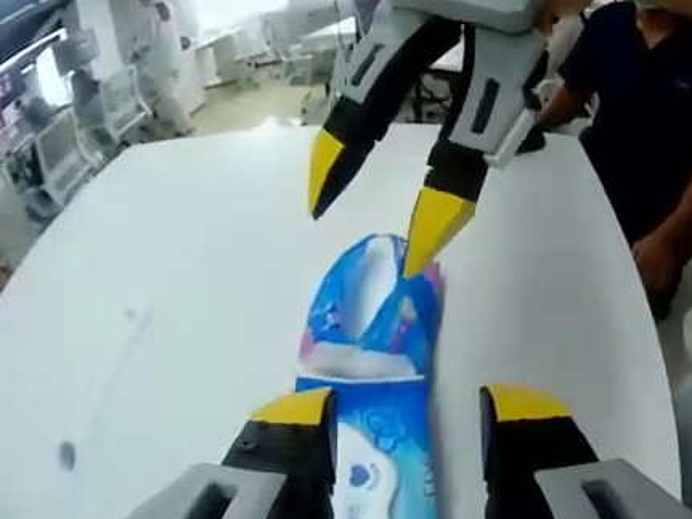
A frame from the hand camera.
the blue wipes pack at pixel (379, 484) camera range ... 176 mm
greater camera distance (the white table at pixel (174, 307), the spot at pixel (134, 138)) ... The spot at pixel (134, 138)
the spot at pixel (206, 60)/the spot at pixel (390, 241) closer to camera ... The spot at pixel (390, 241)
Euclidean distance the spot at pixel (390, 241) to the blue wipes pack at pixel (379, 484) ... 196 mm
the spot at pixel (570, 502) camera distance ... 42 mm
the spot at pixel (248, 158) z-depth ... 594 mm
